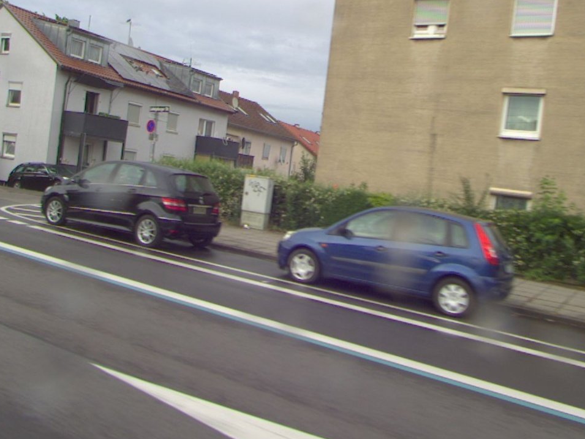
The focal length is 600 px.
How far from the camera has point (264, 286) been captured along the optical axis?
9407 millimetres

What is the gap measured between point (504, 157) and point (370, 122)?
4300mm

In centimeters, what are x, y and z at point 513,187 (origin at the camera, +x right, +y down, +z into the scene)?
(603, -86, 1652)

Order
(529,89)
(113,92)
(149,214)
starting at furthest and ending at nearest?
1. (113,92)
2. (529,89)
3. (149,214)

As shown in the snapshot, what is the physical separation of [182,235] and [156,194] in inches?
35.7

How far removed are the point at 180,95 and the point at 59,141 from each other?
382 inches

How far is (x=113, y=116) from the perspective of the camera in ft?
111

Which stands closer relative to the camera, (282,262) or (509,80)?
(282,262)

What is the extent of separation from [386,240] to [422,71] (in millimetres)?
10089

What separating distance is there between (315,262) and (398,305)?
57.1 inches

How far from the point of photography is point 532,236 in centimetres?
1347

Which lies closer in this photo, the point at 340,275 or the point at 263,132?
the point at 340,275

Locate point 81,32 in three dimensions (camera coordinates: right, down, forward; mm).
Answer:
(-11863, -10106, 33551)

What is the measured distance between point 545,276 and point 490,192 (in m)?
3.85

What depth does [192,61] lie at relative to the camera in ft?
166

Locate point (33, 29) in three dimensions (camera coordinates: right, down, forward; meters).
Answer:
(-14.08, -9.96, 32.36)

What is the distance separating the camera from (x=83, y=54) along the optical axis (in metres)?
33.2

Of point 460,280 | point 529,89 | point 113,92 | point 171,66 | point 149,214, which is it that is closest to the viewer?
point 460,280

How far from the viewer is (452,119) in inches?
687

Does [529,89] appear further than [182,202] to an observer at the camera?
Yes

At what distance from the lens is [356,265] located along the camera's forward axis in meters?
9.44

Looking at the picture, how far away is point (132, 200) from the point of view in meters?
11.8

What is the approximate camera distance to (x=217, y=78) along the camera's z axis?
43.6 metres
